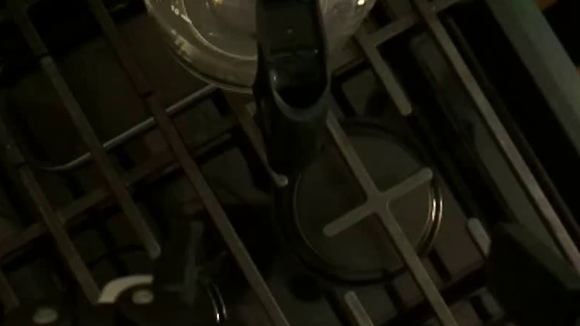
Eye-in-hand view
Could you estimate how far the jar at pixel (206, 1) is from the camera in metres? -> 0.308 metres
how far past the surface at (196, 12) is the surface at (204, 168), depth-wise
Measure in metres. -> 0.092 metres
What's the as-the-crow-flies distance from the surface at (196, 12) to the jar at pixel (206, 1) in metres? -> 0.010 metres
Tell me if the surface at (30, 94) is beyond 0.2 metres from the camera. -> Yes
does the surface at (153, 222) sit further than 0.6 metres away from the lens -> No
The surface at (301, 228) and the surface at (371, 239): distance in metres? -> 0.052 metres
Need depth of the surface at (301, 228) from the camera. Measure in metres. -> 0.411 metres
The surface at (259, 293) from the surface at (204, 168), distance in metres? -> 0.101 metres
